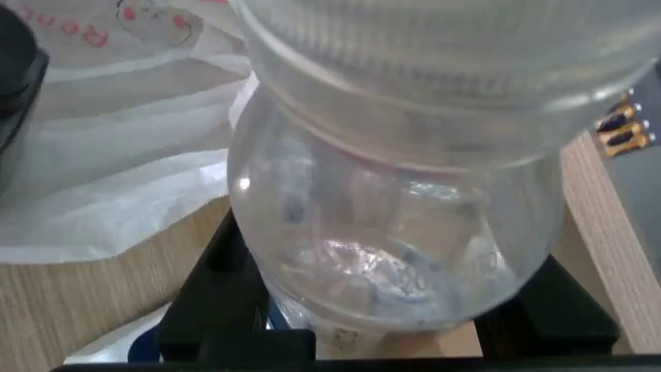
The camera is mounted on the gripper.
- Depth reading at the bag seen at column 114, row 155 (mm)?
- 242 millimetres
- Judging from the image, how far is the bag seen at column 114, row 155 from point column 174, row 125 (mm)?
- 57 millimetres
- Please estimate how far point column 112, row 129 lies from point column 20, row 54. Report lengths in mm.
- 145 millimetres
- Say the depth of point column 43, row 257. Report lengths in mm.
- 167 millimetres
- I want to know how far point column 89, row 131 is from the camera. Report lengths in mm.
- 240 millimetres
